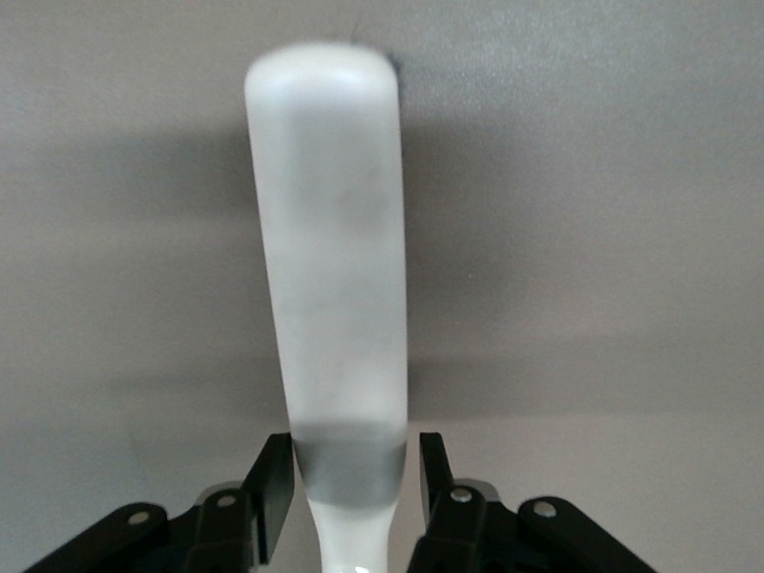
Give the distance from the end effector fingertips to the brush handle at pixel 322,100. Tell me briefly.
4.6 in.
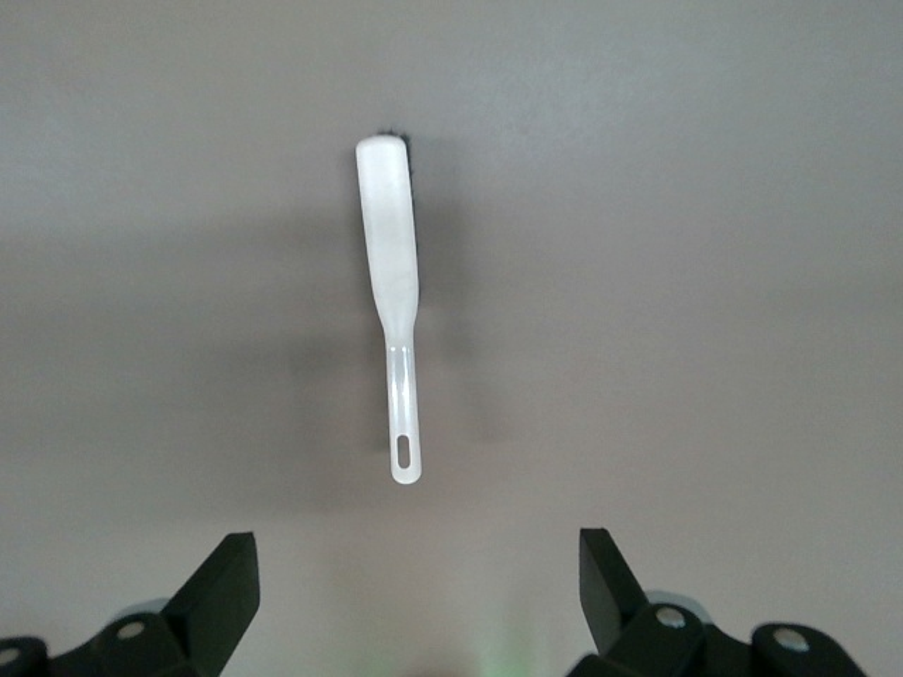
Give the distance from the end effector fingertips to the brush handle at pixel 400,353. Tell me briefly.
11.4 in.
